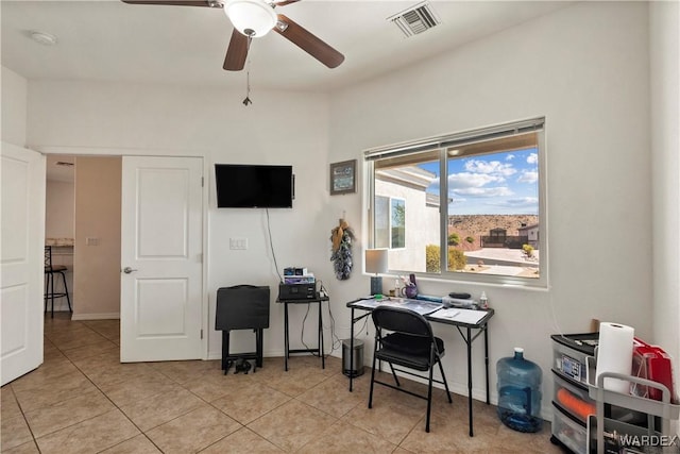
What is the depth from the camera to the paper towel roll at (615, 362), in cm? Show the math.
Edges: (618, 323), (612, 391)
True size across the line of sight ≈ 32.8 cm
Size in pixels = √((618 - 612)² + (391 - 323)²) = 68 px
Focal length ≈ 300 px
Depth = focal length × true size / size in pixels = 300 × 32.8 / 68 = 144.7 cm
